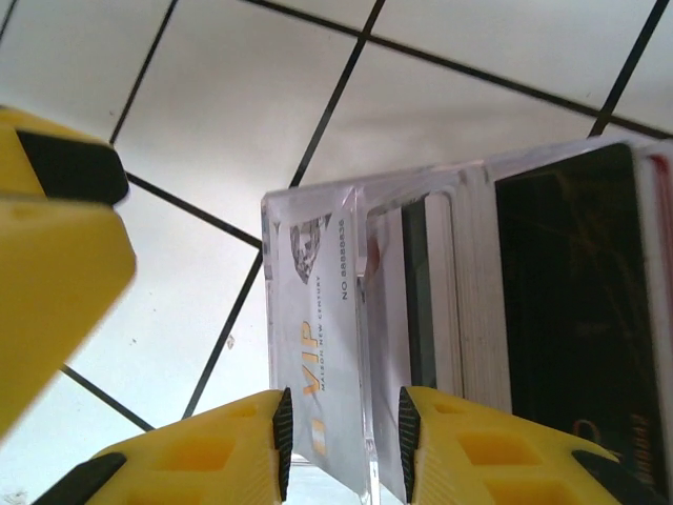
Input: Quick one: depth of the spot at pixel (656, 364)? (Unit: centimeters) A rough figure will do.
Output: Approximately 8 cm
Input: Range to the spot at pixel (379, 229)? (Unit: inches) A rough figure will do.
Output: Approximately 5 in
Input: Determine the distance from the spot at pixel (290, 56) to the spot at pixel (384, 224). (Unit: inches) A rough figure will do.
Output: Approximately 4 in
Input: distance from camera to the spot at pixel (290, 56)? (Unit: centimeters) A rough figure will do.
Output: Approximately 18 cm
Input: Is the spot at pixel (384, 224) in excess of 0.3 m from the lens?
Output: Nope
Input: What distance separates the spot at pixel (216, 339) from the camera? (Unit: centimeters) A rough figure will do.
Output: Approximately 19 cm
